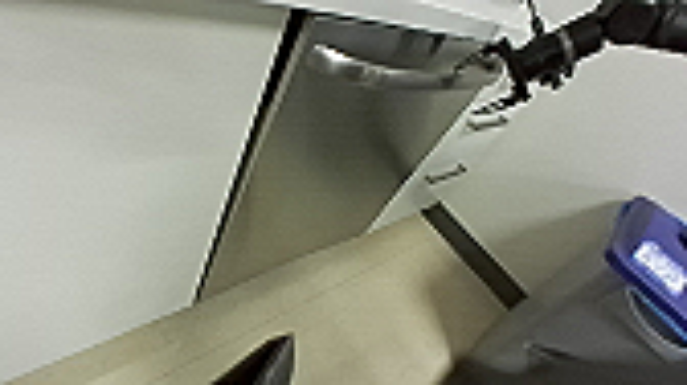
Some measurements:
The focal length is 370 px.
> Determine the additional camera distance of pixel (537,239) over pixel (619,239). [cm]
The extra depth of pixel (537,239) over pixel (619,239) is 54.0 centimeters.
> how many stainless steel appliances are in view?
There is one stainless steel appliance.
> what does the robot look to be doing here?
probably opening or closing the dishwasher
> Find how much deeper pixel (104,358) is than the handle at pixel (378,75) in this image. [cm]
The camera's distance to pixel (104,358) is greater than its distance to the handle at pixel (378,75) by 31.5 centimeters.
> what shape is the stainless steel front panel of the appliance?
flat and rectangular
